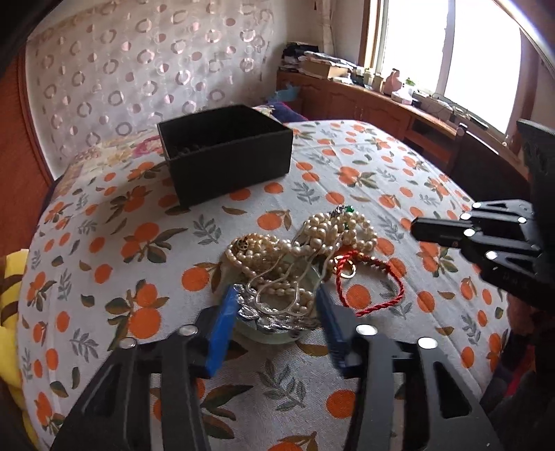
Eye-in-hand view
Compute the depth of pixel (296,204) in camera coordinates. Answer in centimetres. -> 21.1 centimetres
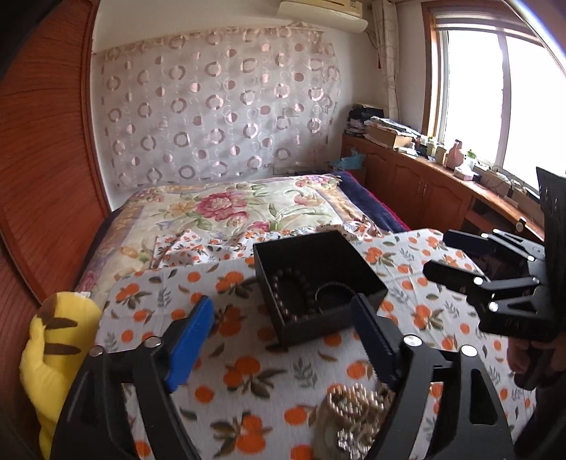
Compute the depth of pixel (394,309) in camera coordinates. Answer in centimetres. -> 26.4 centimetres
